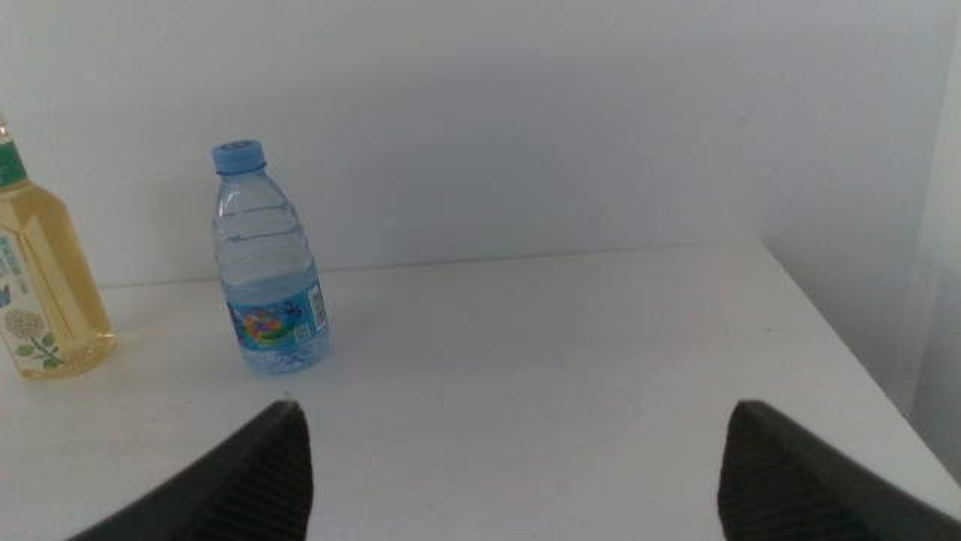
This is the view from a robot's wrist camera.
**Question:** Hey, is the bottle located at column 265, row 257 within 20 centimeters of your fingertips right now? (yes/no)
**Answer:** no

